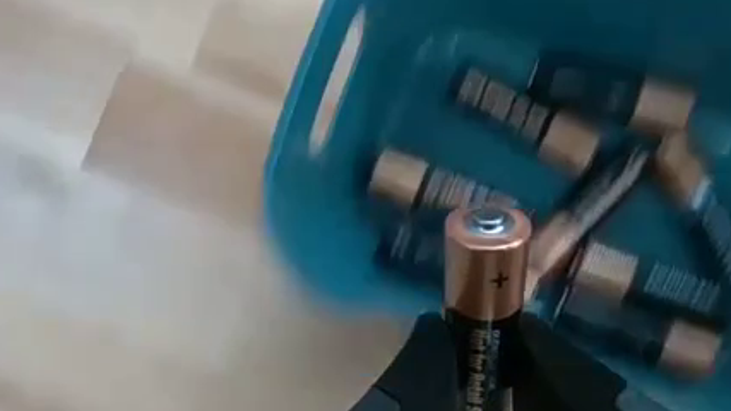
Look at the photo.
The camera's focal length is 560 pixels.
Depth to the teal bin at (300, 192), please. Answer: 14.3 cm.
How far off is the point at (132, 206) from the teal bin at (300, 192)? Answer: 8.1 cm.
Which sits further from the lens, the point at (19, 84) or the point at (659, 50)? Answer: The point at (19, 84).
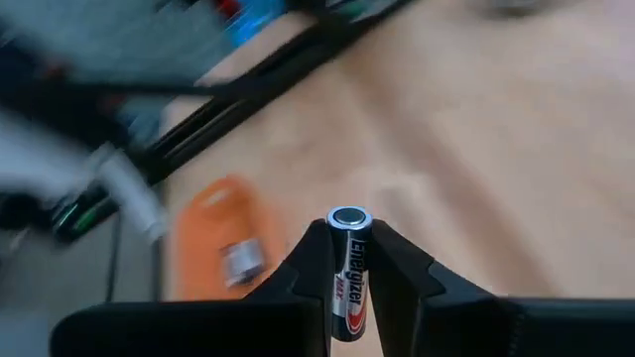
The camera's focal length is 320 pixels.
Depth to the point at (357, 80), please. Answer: 41.9 cm.
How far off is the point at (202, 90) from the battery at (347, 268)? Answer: 41.7 cm.
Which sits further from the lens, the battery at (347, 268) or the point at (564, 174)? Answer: The point at (564, 174).
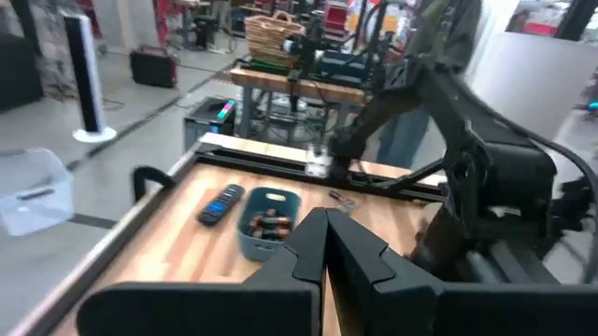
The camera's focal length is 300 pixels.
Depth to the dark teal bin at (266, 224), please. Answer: 60.0 cm.
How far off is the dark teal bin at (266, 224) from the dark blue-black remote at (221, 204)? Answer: 10.3 cm.
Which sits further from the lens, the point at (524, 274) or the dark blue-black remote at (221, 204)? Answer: The dark blue-black remote at (221, 204).
